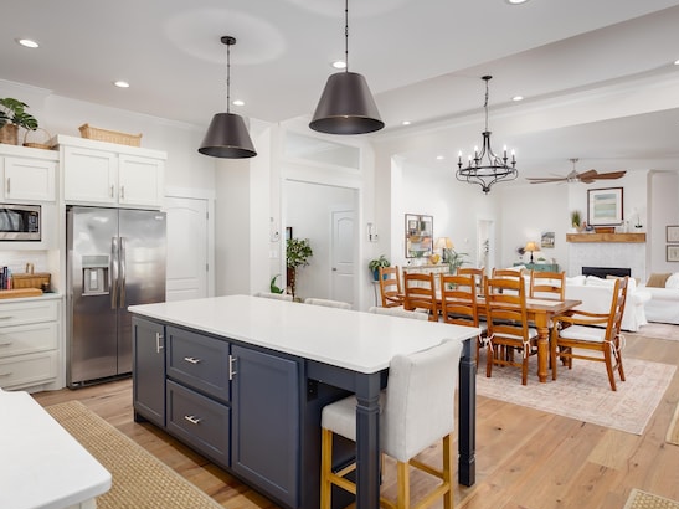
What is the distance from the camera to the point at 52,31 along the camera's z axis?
3029 millimetres

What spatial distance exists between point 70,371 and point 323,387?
10.2 feet

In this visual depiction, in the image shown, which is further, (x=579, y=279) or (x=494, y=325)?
(x=579, y=279)

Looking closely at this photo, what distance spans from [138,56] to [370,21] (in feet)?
6.01

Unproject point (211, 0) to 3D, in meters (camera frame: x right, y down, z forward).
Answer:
(-0.77, -1.53, 2.69)

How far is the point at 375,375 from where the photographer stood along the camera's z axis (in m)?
1.81

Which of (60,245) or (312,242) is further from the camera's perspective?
(312,242)

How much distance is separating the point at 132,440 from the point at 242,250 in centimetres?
269

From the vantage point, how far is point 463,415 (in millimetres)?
2414

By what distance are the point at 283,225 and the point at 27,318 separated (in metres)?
2.91

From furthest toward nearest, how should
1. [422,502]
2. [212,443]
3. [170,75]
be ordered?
[170,75] → [212,443] → [422,502]

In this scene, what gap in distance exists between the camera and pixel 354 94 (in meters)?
2.26

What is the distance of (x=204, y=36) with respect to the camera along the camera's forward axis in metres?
3.13

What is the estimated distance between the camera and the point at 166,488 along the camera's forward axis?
7.82 ft

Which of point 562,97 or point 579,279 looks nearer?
point 562,97

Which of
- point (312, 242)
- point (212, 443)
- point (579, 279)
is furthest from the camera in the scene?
point (312, 242)

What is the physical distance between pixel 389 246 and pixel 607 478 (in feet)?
15.9

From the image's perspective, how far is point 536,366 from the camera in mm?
4785

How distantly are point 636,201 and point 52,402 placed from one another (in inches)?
405

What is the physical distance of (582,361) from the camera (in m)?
5.01

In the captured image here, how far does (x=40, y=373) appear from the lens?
12.8ft

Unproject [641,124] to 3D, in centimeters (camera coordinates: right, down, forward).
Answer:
(370, -159, 562)

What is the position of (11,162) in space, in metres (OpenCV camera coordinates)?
(-2.79, -0.79, 3.76)
